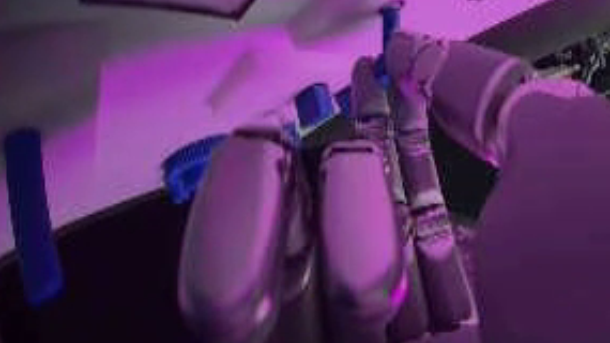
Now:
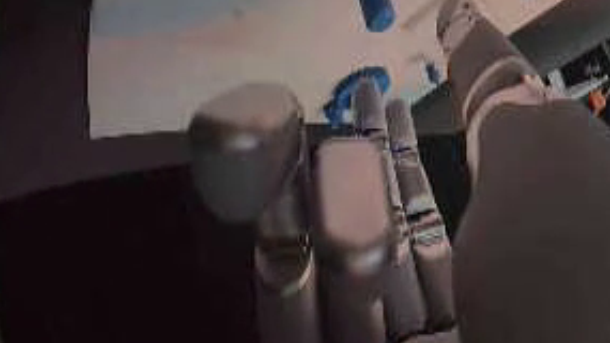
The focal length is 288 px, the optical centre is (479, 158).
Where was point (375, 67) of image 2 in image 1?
[208, 131]
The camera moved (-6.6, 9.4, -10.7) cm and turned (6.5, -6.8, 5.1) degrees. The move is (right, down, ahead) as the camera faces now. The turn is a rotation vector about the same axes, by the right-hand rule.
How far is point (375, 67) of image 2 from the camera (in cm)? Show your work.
Same point in image 1: (208, 131)
Lens distortion: too large to triangulate
Estimated depth ≈ 27.8 cm
